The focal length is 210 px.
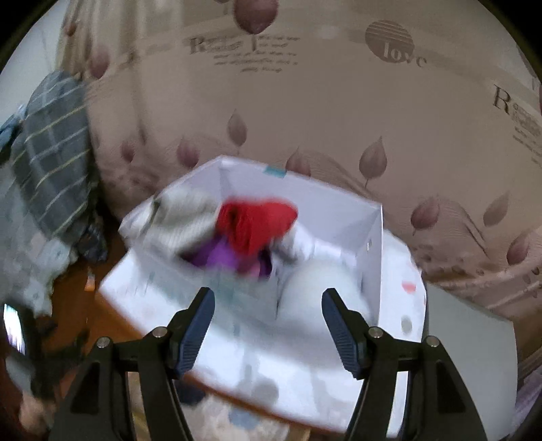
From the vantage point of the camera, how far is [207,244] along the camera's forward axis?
0.769ft

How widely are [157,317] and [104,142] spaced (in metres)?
0.666

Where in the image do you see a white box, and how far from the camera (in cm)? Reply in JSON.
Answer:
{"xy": [342, 210], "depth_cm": 31.9}

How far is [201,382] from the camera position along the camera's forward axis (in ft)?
0.614

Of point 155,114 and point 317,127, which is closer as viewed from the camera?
point 317,127

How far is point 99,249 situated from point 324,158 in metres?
1.044

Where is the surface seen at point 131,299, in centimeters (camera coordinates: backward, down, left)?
(-24.6, 9.6, 19.8)

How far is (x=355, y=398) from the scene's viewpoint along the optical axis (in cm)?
17.5

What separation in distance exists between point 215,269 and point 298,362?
0.146 meters

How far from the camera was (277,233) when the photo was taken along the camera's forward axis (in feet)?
0.801

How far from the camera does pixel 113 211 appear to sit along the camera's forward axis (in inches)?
30.25

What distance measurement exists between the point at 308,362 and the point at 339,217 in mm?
227

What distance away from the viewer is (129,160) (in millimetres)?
567

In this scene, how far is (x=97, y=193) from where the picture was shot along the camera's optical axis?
0.815m

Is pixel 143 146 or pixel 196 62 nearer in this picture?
pixel 196 62

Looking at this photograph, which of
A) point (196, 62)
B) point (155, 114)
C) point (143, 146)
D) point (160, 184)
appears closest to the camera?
point (196, 62)

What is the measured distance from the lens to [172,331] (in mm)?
72

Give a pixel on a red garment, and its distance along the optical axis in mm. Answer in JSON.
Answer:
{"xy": [257, 221], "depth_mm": 213}

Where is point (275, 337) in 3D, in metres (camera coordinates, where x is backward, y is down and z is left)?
(-0.176, 0.096, -0.008)
